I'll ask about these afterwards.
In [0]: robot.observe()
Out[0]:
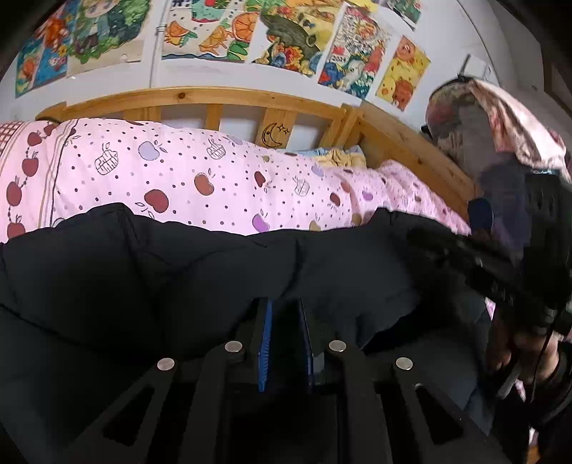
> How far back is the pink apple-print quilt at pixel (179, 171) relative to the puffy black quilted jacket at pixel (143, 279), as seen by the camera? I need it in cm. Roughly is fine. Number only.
6
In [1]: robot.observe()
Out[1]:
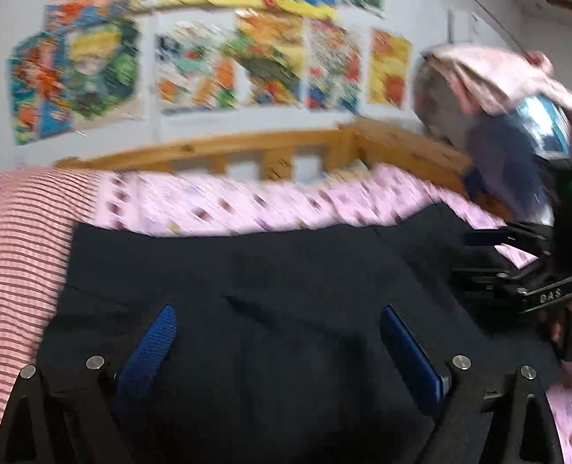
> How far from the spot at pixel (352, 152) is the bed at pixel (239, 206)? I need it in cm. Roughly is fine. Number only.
79
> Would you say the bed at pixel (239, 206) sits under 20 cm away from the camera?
no
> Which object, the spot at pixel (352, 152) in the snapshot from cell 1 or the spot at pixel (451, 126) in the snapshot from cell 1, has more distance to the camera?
spot at pixel (352, 152) in the snapshot from cell 1
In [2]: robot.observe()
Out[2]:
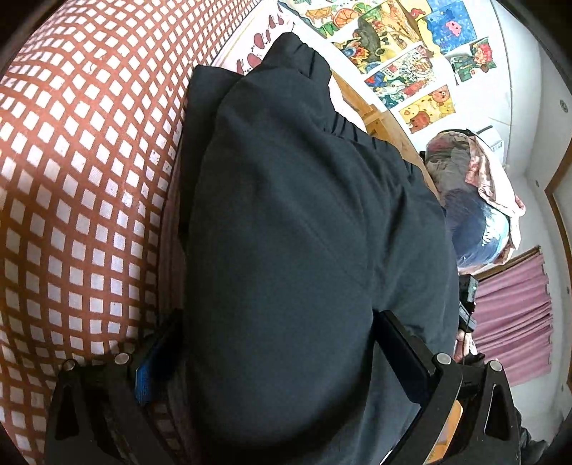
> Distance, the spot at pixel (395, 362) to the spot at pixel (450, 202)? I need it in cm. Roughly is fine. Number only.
77
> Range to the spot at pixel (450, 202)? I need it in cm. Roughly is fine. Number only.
59
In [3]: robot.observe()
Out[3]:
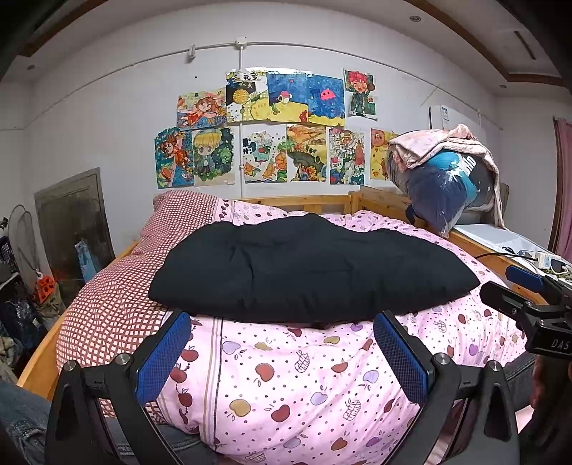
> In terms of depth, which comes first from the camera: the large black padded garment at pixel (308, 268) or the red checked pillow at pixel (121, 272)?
large black padded garment
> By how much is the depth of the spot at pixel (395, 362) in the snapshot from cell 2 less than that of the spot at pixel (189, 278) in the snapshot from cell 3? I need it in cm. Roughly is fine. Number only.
16
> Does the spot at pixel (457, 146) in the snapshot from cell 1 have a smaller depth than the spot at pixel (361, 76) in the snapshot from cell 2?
yes
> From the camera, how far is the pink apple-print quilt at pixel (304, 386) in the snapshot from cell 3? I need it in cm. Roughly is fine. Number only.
19
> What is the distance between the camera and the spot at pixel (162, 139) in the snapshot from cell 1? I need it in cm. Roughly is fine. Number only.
81
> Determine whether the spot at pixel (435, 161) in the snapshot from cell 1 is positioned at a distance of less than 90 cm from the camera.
yes
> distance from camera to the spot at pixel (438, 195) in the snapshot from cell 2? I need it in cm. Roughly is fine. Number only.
70
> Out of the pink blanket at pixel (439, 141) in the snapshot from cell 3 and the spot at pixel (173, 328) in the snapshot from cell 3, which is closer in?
spot at pixel (173, 328) in the snapshot from cell 3
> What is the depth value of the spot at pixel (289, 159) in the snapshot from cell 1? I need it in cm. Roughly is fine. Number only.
100
